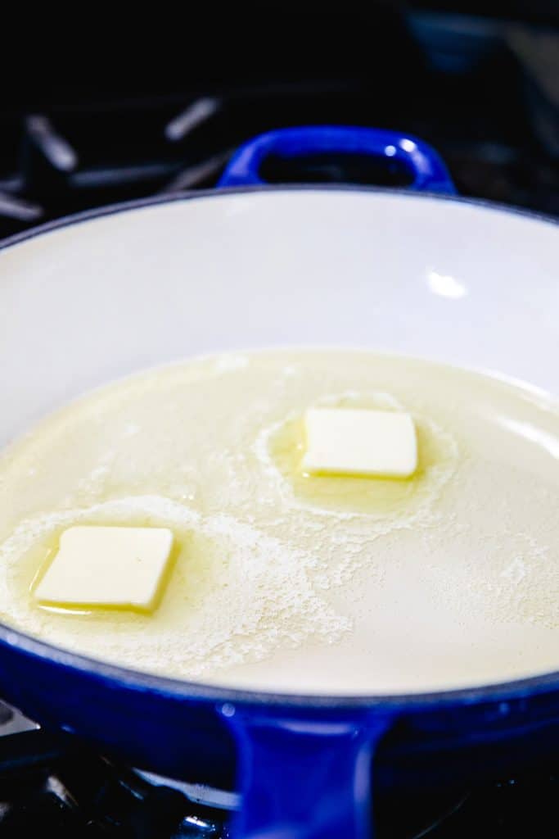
[INFO] farther from lens, the blue pan handle located at (340, 144) or the square butter pat located at (108, 568): The blue pan handle.
